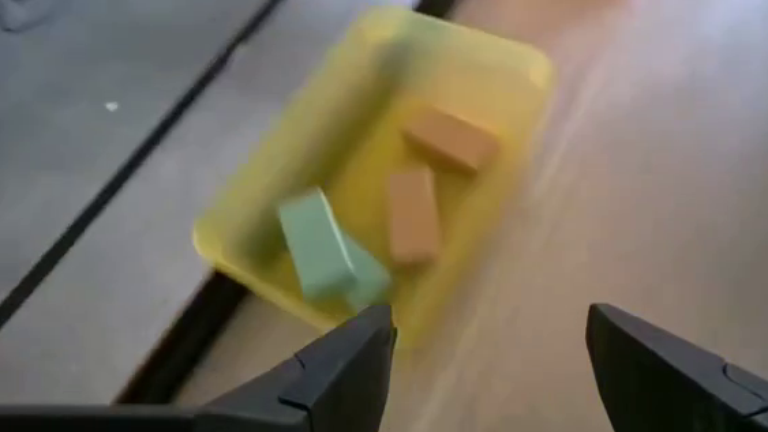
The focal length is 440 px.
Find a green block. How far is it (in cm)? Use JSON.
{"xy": [321, 248], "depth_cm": 18.6}
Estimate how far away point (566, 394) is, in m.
0.226
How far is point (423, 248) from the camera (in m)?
0.218
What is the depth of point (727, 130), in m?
0.274
